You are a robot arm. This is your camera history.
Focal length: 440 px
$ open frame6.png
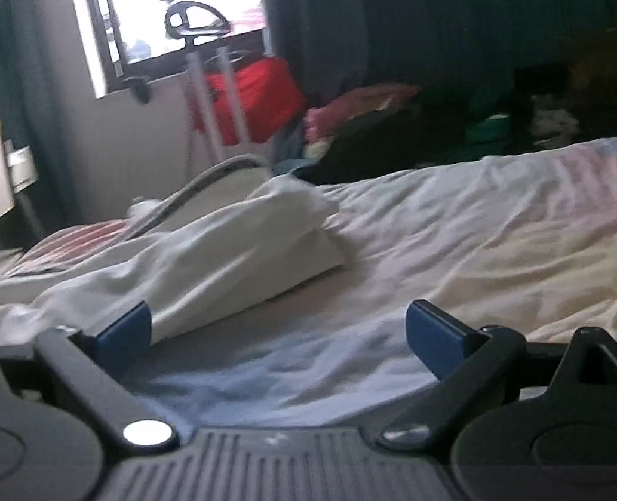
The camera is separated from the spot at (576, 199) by 0.54 m.
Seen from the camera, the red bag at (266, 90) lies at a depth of 1.33 m.
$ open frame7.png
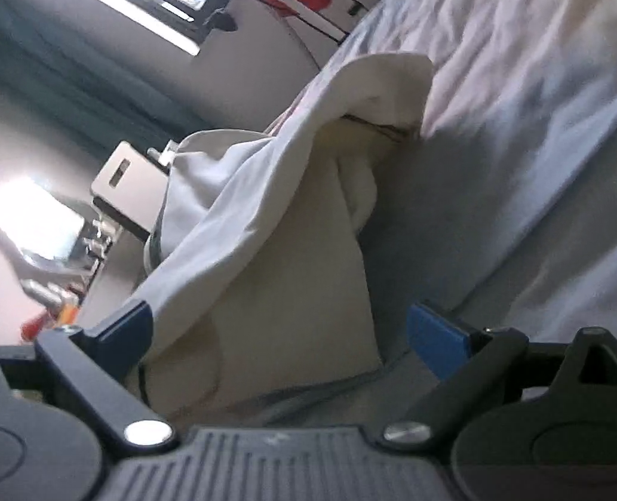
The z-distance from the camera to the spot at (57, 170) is 1.86 m.
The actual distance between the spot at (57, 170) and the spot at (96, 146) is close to 0.24 m.
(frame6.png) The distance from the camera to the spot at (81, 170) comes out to 1.82 m.
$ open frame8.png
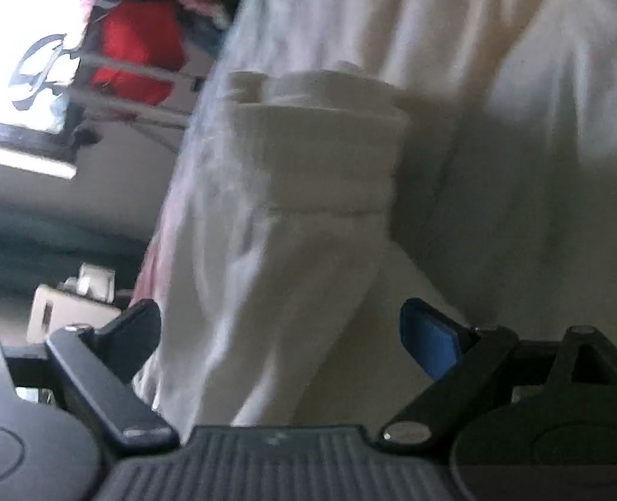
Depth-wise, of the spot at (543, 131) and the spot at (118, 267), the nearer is the spot at (543, 131).
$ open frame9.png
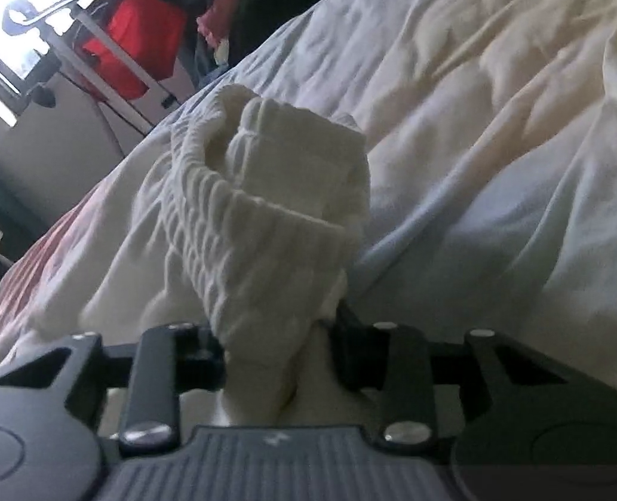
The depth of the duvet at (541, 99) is 0.23 m.
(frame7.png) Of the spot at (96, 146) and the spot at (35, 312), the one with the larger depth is the spot at (96, 146).
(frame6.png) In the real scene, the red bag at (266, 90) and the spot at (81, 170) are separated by 1.05 m, point to point.
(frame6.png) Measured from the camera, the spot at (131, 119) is 1.72 m away.
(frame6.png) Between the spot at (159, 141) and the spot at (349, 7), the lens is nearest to the spot at (349, 7).
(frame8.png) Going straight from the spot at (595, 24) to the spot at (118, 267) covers 2.10 m.
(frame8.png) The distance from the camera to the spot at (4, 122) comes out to 1.55 m.
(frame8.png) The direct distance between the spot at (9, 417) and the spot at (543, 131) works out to 0.19 m.
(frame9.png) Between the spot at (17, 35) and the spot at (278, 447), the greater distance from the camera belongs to the spot at (17, 35).
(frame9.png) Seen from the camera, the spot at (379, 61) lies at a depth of 0.36 m.
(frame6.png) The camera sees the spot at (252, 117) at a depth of 1.37 m.
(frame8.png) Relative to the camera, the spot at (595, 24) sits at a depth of 0.13 m.
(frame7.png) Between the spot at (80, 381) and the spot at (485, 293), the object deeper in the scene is the spot at (485, 293).
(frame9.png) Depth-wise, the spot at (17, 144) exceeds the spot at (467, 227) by 1.34 m.
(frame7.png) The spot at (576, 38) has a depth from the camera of 0.24 m.
